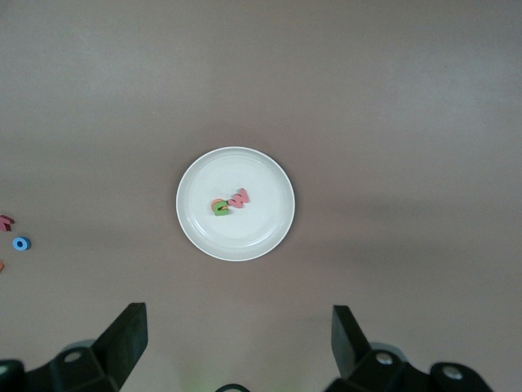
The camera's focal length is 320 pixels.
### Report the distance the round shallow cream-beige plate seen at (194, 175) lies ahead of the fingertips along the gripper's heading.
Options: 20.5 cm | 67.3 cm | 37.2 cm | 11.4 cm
37.2 cm

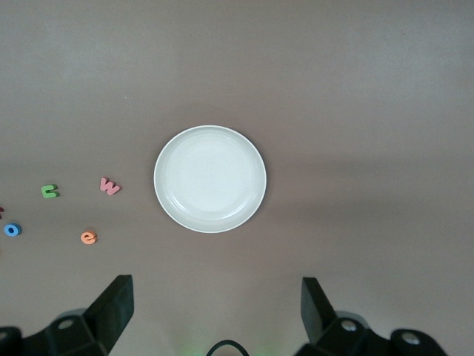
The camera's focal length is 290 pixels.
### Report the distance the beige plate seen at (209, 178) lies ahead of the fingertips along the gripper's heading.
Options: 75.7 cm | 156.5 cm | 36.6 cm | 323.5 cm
36.6 cm

